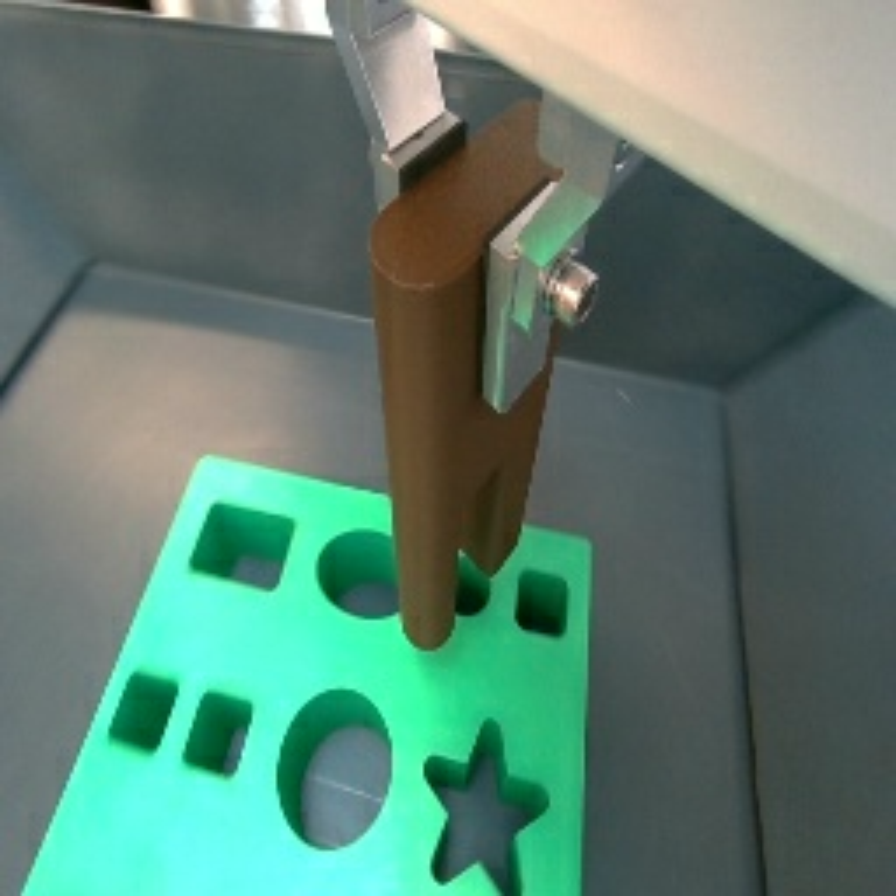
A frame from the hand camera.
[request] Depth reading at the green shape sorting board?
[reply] 0.274 m
